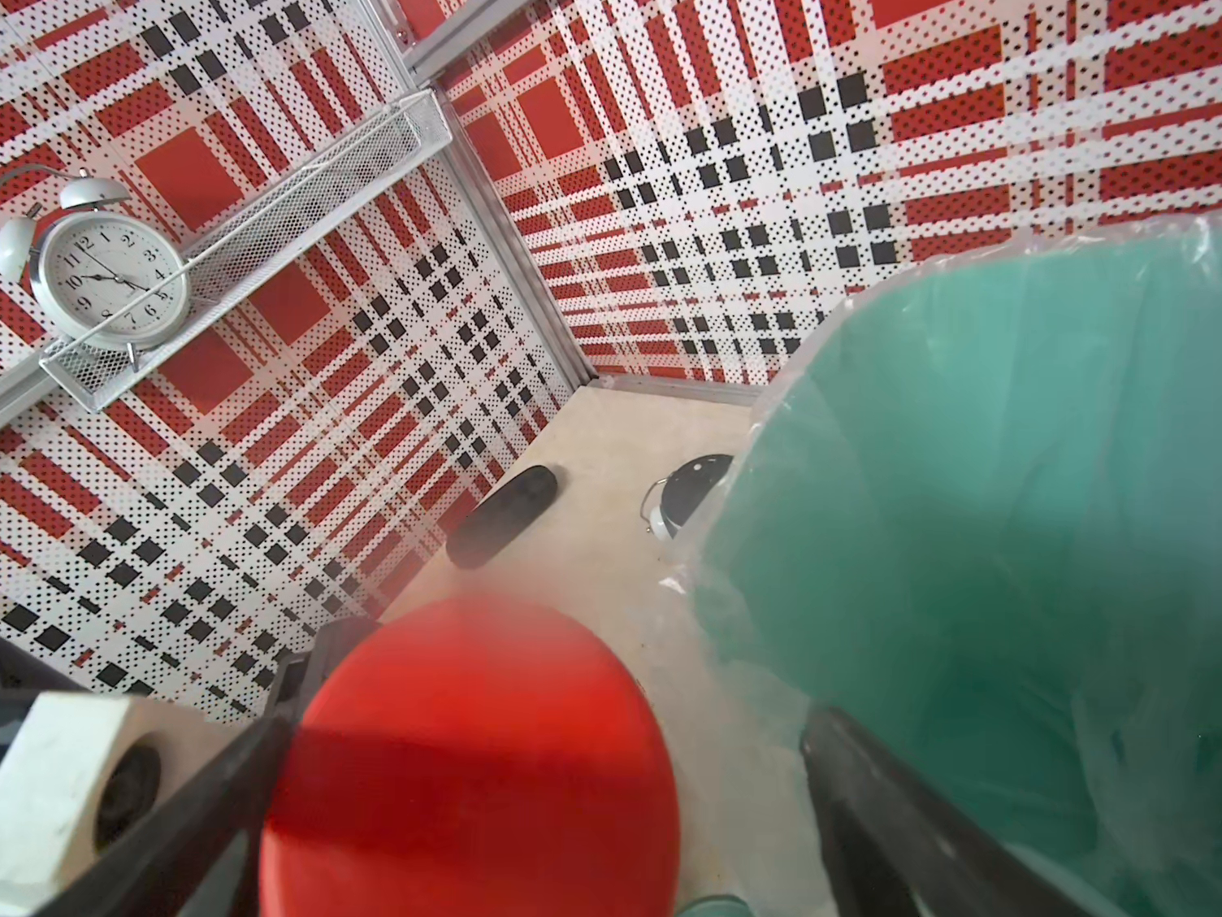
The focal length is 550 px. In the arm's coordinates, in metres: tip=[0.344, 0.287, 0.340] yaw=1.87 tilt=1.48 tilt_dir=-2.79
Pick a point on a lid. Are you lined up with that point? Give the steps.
Lid: pixel (474, 771)
Going straight down, the gripper lands at: (545, 760)
Offset right in the picture ≈ -0.005 m
Offset up in the picture ≈ -0.008 m
Picture right, in the arm's axes = (cos(yaw), sin(yaw)) = (cos(1.87), sin(1.87)) = (-0.295, 0.956)
Picture up, in the arm's axes = (-sin(yaw), cos(yaw)) = (-0.956, -0.295)
Move = offset right * picture right + offset up * picture up = -0.005 * (-0.295, 0.956) + (-0.008) * (-0.956, -0.295) = (0.009, -0.002) m
Goal = tip + move = (0.344, 0.287) + (0.009, -0.002) = (0.353, 0.285) m
Length of the move = sqrt(0.009^2 + (-0.002)^2) = 0.009 m
Lined up (within 0.02 m)? 0.009 < 0.02, so yes
